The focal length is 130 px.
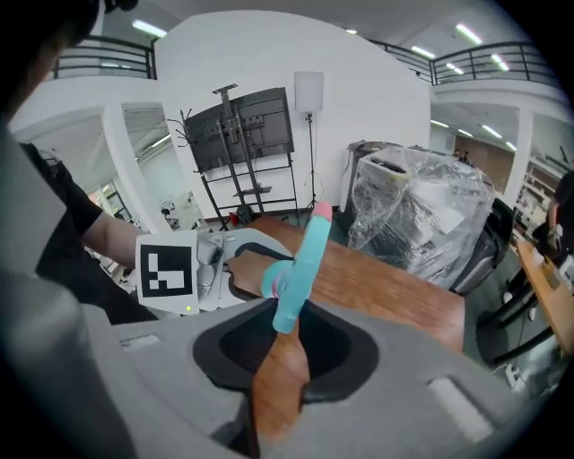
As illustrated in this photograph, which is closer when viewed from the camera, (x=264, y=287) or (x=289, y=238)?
(x=264, y=287)

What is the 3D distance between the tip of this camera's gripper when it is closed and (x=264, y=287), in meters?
0.101

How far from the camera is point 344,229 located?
1526mm

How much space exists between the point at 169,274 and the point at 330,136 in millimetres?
1666

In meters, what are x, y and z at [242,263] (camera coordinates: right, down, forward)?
(-0.180, 0.126, 0.502)

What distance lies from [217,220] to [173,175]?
8.383ft

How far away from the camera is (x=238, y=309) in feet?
0.258

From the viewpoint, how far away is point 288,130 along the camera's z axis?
116.0 centimetres

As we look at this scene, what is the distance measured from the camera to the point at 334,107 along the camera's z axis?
1.078m

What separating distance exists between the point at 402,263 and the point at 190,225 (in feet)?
10.904

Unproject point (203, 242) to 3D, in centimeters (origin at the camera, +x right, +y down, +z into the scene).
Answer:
(-9.4, 1.3, 13.4)

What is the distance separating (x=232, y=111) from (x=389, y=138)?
177.4 cm

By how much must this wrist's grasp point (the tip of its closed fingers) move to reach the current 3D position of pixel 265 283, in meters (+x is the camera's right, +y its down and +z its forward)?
(-0.029, 0.028, 0.091)

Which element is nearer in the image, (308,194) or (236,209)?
(308,194)

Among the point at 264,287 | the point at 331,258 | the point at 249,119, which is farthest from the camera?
the point at 249,119

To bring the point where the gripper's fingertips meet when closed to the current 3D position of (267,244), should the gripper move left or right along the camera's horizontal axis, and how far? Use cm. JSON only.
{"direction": "left", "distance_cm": 2.4}

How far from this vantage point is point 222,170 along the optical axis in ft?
4.882

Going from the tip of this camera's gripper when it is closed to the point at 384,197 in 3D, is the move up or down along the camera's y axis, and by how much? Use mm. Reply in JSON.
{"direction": "up", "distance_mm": 177}

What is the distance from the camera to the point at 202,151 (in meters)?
1.218

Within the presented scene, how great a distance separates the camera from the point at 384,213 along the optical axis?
41.7 cm

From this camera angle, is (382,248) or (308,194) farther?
(308,194)

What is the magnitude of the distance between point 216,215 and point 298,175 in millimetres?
1518

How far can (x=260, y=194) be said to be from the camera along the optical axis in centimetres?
168.8

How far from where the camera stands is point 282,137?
120.1 centimetres

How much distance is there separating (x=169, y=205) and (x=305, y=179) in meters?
4.191

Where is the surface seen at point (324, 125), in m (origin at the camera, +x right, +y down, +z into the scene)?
(0.370, -1.110, 1.188)

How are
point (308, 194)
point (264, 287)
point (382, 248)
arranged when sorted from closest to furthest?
point (264, 287) < point (382, 248) < point (308, 194)
